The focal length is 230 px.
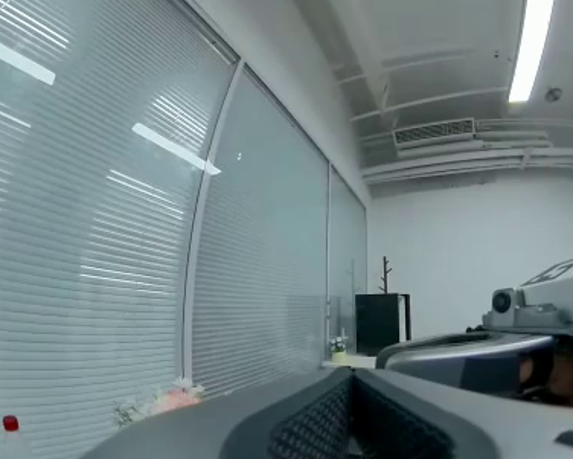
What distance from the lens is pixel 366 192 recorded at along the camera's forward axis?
2.845 m

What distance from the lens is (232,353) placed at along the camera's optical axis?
92.2 cm

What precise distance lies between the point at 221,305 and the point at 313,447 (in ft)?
3.101

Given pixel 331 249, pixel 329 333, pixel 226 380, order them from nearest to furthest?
pixel 226 380 < pixel 329 333 < pixel 331 249

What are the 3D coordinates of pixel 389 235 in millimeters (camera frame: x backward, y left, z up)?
(-2761, -1314, -62)

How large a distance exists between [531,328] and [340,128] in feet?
8.244

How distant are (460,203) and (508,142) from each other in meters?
0.953

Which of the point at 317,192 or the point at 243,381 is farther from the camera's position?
the point at 317,192

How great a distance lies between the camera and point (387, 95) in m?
2.253

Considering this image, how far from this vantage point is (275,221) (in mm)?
1302

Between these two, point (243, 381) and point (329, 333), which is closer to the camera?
point (243, 381)

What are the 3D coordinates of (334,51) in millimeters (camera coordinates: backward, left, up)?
(-2106, -393, 1886)

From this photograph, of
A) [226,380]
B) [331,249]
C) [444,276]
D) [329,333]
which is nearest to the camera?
[226,380]

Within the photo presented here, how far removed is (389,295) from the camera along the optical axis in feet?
5.056

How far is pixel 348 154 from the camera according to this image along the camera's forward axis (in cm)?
239.2

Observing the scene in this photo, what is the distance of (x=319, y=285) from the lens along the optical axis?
62.74 inches

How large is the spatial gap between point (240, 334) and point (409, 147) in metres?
2.531

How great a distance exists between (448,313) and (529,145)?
2.219 m

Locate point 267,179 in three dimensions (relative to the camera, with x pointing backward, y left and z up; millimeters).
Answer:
(-1297, 109, 277)

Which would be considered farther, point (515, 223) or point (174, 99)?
point (515, 223)

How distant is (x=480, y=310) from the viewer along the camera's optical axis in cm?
187.0

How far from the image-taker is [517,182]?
1.989m

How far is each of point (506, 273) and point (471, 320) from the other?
71.5 centimetres
